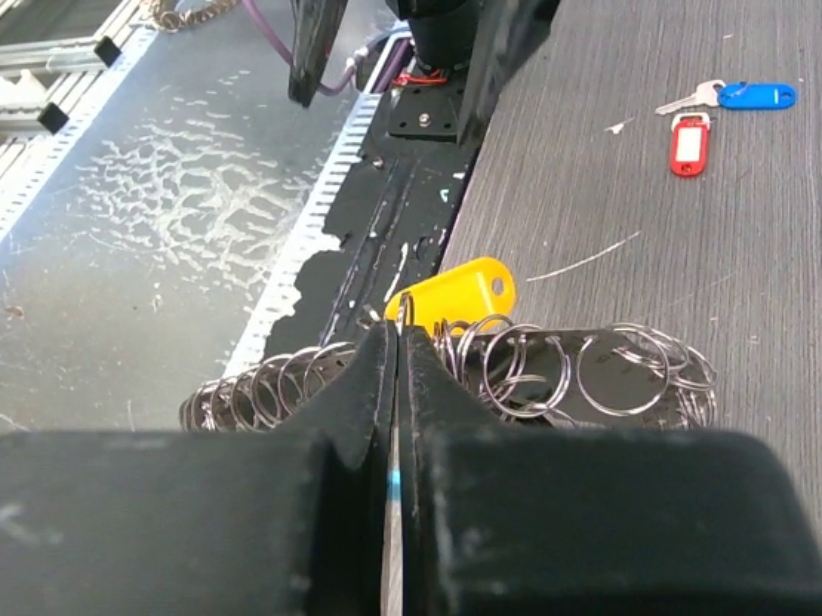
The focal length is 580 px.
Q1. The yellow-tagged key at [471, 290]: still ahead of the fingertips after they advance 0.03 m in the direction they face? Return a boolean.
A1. false

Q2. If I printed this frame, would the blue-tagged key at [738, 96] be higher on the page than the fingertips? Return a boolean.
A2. true

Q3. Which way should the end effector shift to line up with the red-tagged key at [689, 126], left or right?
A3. right

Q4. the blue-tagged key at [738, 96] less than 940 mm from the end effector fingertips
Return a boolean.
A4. true

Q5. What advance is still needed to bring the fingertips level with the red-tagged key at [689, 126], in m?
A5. 0.255

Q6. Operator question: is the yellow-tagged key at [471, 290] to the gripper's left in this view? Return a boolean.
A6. false

